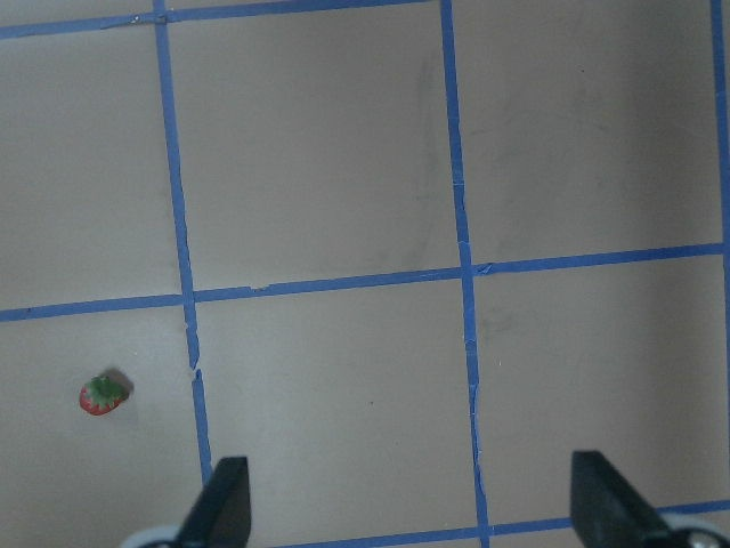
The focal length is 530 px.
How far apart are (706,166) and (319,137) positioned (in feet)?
1.12

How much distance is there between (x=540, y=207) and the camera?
18.26 inches

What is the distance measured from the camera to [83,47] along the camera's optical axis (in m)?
0.44

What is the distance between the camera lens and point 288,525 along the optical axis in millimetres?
480

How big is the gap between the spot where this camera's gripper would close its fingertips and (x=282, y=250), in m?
0.32

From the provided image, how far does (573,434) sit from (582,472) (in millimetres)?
379

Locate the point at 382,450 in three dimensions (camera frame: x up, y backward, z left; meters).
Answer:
(-0.157, -0.477, -0.015)

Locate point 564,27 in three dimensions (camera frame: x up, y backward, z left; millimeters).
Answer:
(212, -452, -169)

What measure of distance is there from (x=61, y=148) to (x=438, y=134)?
0.32 meters

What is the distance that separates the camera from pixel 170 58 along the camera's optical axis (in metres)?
0.44

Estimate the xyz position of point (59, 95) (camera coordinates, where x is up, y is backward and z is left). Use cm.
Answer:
(15.2, -44.4, 25.8)

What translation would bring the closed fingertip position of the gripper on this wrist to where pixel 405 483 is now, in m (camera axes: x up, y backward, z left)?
(-0.131, -0.320, -0.023)

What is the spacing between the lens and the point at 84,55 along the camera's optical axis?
1.449 feet

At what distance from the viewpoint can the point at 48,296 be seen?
0.46 metres

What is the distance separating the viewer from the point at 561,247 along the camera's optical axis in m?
0.47

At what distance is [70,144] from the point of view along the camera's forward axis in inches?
17.59

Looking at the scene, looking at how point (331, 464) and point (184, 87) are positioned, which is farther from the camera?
point (331, 464)

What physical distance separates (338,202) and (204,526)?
1.201 feet

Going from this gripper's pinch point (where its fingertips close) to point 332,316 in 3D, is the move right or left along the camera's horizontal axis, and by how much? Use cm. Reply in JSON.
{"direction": "left", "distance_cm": 4.2}

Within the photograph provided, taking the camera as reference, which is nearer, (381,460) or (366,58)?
(366,58)

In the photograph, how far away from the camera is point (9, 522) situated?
47.1 centimetres

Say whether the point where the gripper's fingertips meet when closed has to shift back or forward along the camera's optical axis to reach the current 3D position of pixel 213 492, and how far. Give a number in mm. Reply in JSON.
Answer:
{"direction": "back", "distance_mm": 36}

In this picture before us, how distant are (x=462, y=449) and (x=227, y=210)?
0.30 meters

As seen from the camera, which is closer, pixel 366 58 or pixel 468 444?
pixel 366 58

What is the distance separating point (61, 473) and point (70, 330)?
0.13m
